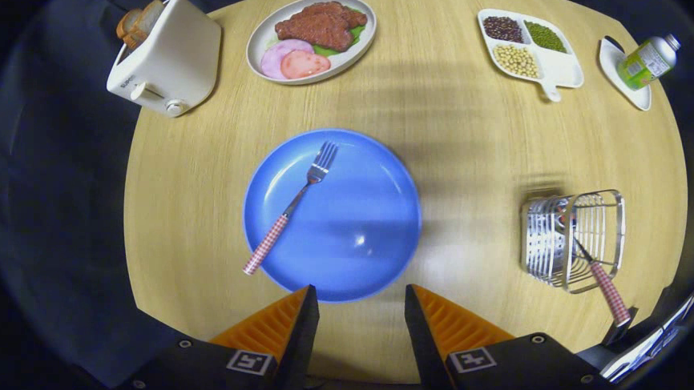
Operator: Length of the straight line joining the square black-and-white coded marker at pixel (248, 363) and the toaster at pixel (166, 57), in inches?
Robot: About 15 inches, straight-line.
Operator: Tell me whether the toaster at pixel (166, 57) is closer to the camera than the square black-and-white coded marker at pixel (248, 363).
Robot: No
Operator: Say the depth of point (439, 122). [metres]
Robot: Roughly 0.28 metres from the viewpoint.
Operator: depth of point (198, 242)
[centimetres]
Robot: It's 35 centimetres away.
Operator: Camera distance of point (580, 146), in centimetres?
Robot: It's 23 centimetres away.
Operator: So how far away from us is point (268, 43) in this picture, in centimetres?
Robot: Roughly 34 centimetres.
